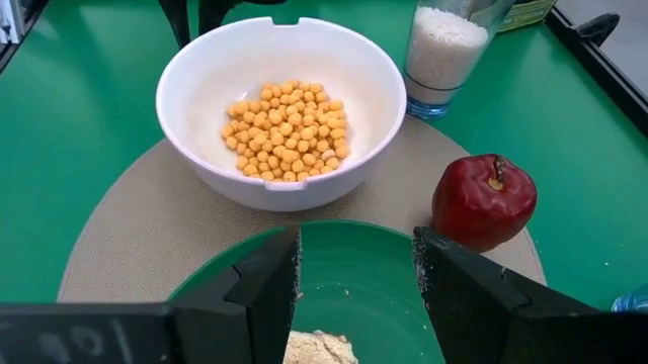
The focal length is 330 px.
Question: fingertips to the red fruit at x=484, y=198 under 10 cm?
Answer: no

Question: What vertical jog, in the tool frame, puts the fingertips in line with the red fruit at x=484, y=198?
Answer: 3.0 cm down

